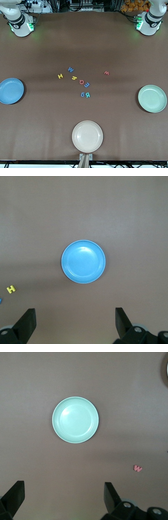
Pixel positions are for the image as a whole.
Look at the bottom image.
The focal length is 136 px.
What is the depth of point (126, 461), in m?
0.632
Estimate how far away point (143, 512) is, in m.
0.104
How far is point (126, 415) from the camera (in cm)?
59.8
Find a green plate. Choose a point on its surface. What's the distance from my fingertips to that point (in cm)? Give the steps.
Where the fingertips would meet: at (64, 488), depth: about 16.4 cm
Green plate: at (75, 420), depth: about 60.5 cm
Forward = object depth - fingertip depth = 60.5 - 16.4 = 44.1 cm
Right of the fingertips: about 2.2 cm
Down from the fingertips: about -13.8 cm
Total distance = sqrt(forward^2 + right^2 + down^2) = sqrt(44.1^2 + 2.2^2 + (-13.8)^2) = 46.3 cm
